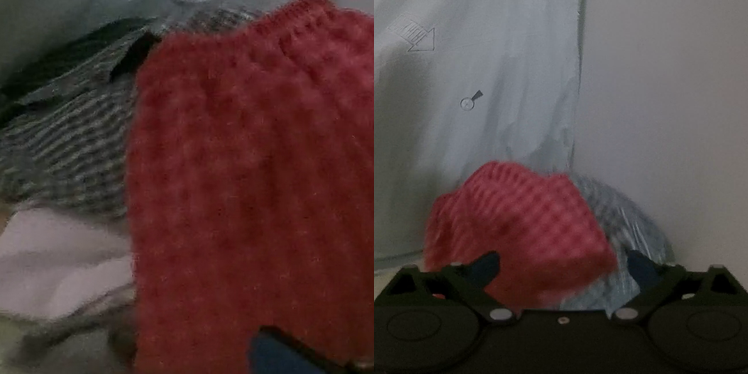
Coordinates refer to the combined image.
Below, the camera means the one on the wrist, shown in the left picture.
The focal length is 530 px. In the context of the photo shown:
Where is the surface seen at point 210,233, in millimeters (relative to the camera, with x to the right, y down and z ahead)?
(12, 22, 252)

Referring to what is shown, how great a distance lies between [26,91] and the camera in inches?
17.83

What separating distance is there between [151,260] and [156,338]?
0.135 feet

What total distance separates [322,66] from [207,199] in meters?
0.10

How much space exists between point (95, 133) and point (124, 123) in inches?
1.07

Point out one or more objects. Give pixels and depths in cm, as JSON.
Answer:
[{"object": "red checked garment", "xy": [304, 186], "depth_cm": 25.2}, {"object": "grey checked garment", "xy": [69, 144], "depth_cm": 38.0}]

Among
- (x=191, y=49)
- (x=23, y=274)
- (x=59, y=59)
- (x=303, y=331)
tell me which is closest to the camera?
(x=303, y=331)

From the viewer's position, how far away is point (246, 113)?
0.26 m

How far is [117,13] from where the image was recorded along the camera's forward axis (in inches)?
17.70

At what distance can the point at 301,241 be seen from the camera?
0.815 feet

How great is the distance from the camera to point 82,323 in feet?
1.23

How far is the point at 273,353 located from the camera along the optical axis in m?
0.13

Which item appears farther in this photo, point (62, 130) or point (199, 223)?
point (62, 130)

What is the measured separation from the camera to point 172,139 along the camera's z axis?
0.27m

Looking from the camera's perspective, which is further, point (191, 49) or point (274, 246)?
point (191, 49)

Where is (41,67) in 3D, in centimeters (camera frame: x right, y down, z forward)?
(-12.9, -11.0, 45.3)

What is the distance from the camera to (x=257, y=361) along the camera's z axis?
13.4cm

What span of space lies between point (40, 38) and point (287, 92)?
0.25 metres
